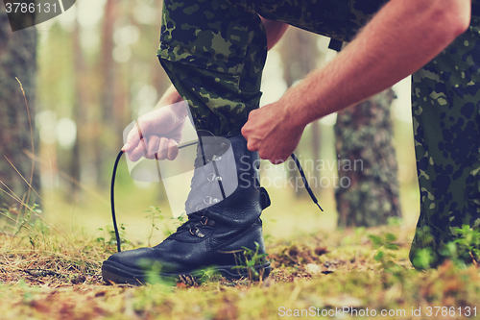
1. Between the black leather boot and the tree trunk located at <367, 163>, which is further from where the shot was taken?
The tree trunk is the farther one.
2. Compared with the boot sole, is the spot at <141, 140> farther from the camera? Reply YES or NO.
YES
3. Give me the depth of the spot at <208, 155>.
Depth: 0.850 meters.
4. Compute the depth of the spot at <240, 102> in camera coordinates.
About 0.830 meters from the camera.
